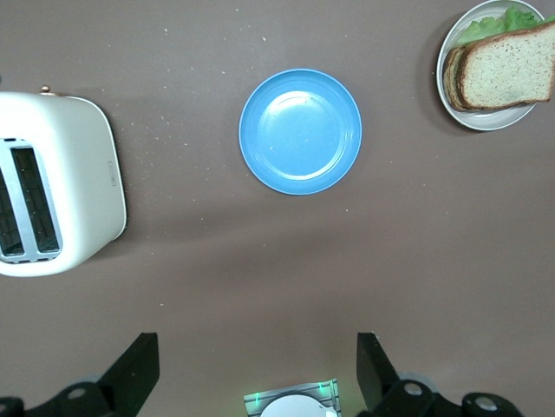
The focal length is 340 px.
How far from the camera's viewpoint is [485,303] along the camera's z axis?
0.683 metres

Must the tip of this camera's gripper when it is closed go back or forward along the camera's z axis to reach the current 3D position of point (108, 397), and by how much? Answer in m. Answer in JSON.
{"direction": "back", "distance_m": 0.053}

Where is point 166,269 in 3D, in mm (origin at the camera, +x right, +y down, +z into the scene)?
(-203, 103, 602)

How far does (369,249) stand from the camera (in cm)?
62.9

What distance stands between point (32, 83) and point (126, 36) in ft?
0.525

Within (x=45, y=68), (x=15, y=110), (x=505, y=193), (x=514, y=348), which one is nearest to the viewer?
(x=15, y=110)

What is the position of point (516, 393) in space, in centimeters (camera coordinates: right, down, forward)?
(53.2, 40.9, 75.2)

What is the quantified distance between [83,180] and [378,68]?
1.549ft

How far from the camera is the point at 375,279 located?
25.42 inches

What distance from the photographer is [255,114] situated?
1.762 feet

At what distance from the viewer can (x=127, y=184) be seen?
55.7 centimetres

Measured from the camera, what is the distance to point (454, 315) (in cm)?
68.4

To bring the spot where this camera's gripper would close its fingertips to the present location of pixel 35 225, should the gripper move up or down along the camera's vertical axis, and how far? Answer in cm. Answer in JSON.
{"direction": "up", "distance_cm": 4.6}

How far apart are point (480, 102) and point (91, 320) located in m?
0.777

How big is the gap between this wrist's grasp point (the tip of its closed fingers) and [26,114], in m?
0.385

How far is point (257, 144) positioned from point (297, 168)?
77 millimetres

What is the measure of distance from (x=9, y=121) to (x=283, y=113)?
0.356 m

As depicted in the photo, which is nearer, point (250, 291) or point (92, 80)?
point (92, 80)

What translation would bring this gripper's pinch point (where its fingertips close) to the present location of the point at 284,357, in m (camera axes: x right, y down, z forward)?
(0.018, 0.229, 0.508)

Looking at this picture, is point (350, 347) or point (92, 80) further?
point (350, 347)

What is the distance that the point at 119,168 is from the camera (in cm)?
54.7

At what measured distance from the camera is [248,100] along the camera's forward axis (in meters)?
0.520

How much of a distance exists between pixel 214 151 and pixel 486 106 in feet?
1.489

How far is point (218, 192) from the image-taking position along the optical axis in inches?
22.64

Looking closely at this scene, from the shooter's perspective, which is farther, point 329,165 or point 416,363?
point 416,363

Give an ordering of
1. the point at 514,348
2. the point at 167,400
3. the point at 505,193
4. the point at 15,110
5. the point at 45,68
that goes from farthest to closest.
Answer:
the point at 514,348 → the point at 167,400 → the point at 505,193 → the point at 45,68 → the point at 15,110

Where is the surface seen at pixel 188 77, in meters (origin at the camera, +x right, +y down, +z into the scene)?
(-0.144, -0.210, 0.525)
